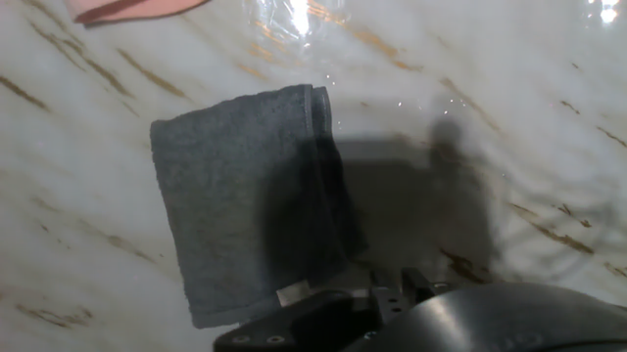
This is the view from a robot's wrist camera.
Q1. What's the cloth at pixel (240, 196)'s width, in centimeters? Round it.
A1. It's about 16 centimeters across.

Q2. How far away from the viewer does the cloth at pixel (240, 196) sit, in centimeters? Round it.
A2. 38 centimeters from the camera.

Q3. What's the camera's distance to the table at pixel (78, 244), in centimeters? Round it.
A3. About 43 centimeters from the camera.

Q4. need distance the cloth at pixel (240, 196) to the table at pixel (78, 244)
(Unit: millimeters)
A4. Just about 180 millimeters.

